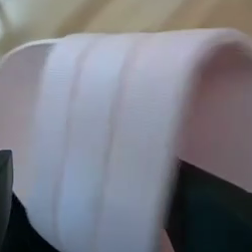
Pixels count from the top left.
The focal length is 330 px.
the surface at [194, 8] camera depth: 0.17 metres
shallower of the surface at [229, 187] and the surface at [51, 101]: The surface at [229, 187]
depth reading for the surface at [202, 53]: 0.11 metres
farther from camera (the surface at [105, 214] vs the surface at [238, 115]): The surface at [238, 115]
